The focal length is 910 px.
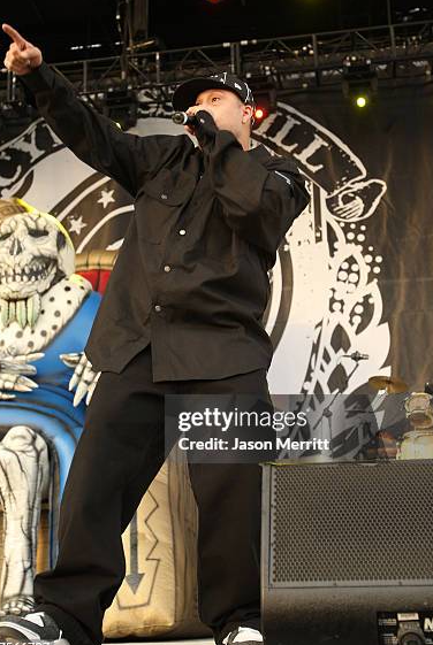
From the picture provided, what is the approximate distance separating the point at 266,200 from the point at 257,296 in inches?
9.2

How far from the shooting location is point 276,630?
1.41m

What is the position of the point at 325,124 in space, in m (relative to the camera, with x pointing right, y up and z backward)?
(0.78, 1.42, -6.54)

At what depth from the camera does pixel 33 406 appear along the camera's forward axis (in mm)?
3640

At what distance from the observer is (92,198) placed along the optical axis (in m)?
6.51

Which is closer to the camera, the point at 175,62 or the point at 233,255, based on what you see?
the point at 233,255

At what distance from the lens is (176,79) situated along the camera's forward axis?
6.61 m

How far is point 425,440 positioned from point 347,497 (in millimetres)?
807

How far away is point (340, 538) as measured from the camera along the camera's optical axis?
145 centimetres

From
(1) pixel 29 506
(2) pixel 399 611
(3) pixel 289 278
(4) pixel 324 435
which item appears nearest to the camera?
(2) pixel 399 611

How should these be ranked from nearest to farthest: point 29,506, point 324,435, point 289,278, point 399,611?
point 399,611 → point 324,435 → point 29,506 → point 289,278

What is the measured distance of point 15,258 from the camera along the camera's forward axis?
12.2ft

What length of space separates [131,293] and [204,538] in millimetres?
586

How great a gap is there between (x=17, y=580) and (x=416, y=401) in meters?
1.69

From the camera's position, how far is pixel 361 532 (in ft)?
4.75

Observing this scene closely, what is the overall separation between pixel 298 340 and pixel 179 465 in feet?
8.26

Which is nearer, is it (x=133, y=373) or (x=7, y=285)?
(x=133, y=373)

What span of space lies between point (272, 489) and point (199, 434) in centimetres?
49

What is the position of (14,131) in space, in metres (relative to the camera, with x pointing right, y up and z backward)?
(-1.54, 1.45, -6.93)

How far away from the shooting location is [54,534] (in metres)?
3.55

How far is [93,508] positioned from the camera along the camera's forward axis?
1.92 m

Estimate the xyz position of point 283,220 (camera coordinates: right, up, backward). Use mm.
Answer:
(152, 232, -2064)

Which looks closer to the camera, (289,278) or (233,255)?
(233,255)
